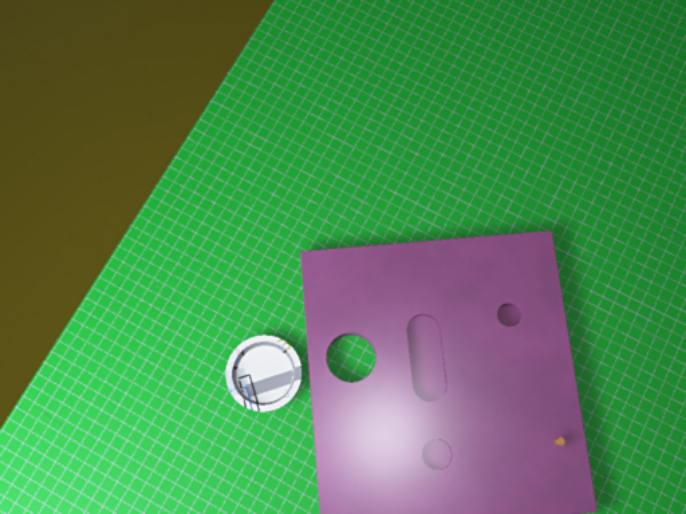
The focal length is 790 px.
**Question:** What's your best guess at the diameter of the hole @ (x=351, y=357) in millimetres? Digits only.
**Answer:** 36

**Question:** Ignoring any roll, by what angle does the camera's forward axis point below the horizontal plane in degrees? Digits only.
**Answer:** 75

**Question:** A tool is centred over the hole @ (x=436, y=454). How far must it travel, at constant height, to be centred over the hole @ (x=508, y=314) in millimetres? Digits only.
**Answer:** 114

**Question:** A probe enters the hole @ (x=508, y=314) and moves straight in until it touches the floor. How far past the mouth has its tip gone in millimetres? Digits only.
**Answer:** 9

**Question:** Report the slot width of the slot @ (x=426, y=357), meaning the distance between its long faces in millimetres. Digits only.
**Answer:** 25

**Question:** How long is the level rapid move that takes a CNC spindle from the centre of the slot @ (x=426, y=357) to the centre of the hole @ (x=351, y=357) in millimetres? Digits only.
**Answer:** 55

